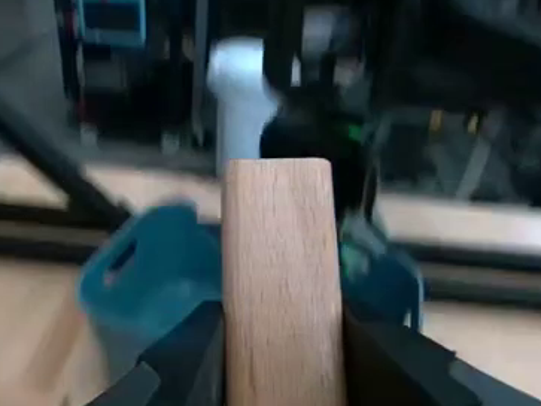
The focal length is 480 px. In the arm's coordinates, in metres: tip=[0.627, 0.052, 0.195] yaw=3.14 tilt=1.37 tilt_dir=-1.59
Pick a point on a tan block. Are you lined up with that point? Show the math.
Tan block: pixel (282, 326)
Where the gripper would land, going straight down: (277, 319)
Offset right in the picture: about 0.000 m
Offset up in the picture: about -0.012 m
Picture right, in the arm's axes = (cos(yaw), sin(yaw)) = (cos(3.14), sin(3.14)) = (-1.000, 0.002)
Picture up, in the arm's axes = (-sin(yaw), cos(yaw)) = (-0.002, -1.000)
Move = offset right * picture right + offset up * picture up = 0.000 * (-1.000, 0.002) + (-0.012) * (-0.002, -1.000) = (0.000, 0.012) m
Goal = tip + move = (0.627, 0.052) + (0.000, 0.012) = (0.627, 0.064) m
Length of the move = sqrt(0.000^2 + 0.012^2) = 0.012 m
Lined up (within 0.02 m)? 0.012 < 0.02, so yes
